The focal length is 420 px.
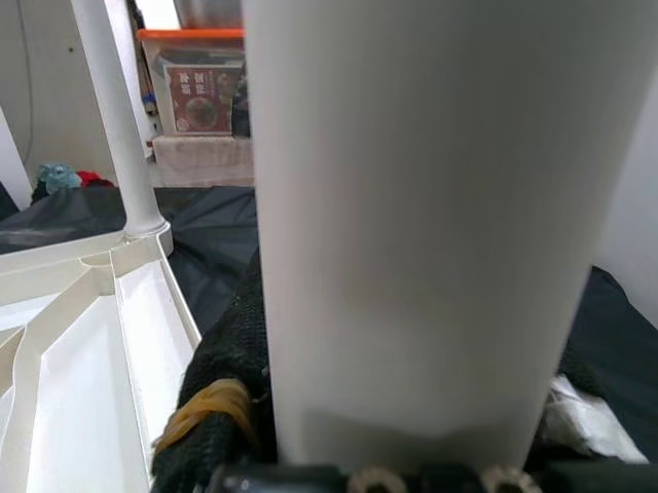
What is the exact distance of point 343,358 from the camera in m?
0.07

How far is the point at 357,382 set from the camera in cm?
7.1

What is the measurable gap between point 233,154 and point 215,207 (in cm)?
49.9

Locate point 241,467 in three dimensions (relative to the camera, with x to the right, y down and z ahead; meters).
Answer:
(-0.013, 0.032, 0.059)

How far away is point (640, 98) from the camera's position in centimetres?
5.5

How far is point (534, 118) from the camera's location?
5.1cm

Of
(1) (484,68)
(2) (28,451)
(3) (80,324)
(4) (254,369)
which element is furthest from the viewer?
(3) (80,324)

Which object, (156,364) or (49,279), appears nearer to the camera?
(156,364)

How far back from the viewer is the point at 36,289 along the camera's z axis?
1.413 ft

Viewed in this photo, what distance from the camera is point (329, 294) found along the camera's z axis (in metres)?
0.07

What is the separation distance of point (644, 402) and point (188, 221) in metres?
0.56

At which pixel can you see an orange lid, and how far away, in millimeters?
(195, 34), 1023 millimeters

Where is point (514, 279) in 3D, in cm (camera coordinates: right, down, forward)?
(2.7, 0.5, 6.0)

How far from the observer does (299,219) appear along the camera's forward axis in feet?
0.21

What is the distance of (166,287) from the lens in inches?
16.73

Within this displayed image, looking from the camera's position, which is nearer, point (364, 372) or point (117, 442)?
point (364, 372)

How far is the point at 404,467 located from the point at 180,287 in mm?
401

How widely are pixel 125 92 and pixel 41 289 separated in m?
0.23
